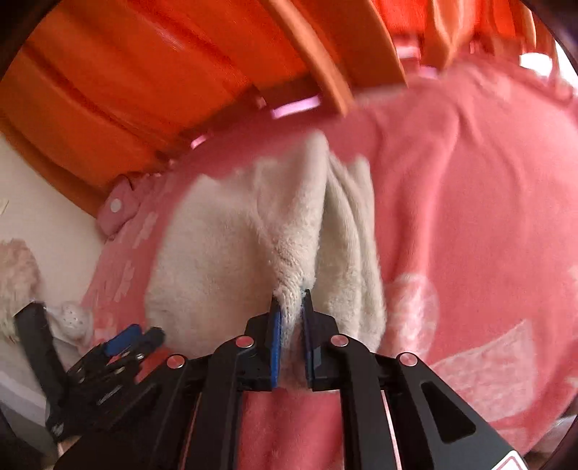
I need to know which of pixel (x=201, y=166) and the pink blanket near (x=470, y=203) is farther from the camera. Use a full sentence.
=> Between pixel (x=201, y=166) and the pink blanket near (x=470, y=203), the one lying at greater depth is pixel (x=201, y=166).
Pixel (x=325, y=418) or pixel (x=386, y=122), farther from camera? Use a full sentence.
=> Seen from the camera, of pixel (x=325, y=418) and pixel (x=386, y=122) the further one is pixel (x=386, y=122).
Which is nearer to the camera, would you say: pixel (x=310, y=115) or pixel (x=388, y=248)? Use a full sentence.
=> Weighing pixel (x=310, y=115) against pixel (x=388, y=248) for camera distance, the nearer is pixel (x=388, y=248).
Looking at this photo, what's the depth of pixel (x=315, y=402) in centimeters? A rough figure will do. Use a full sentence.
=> The distance between the camera and pixel (x=315, y=402) comes out to 15 centimeters.
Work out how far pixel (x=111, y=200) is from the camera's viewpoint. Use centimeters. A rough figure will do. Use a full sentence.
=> Pixel (x=111, y=200) is at a depth of 53 centimeters.
